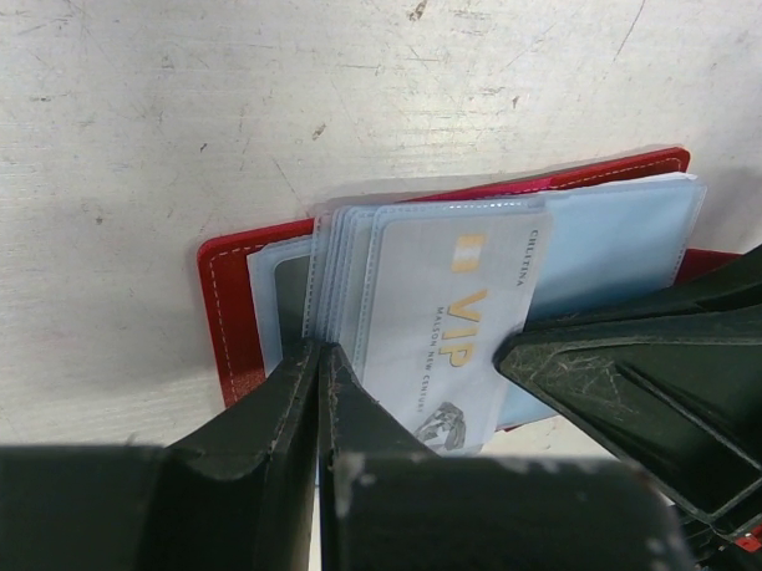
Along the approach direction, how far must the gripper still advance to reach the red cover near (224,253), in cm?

0.8

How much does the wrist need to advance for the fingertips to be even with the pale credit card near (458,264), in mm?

19

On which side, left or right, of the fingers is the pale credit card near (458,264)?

right

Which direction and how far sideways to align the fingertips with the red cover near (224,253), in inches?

left 0.9

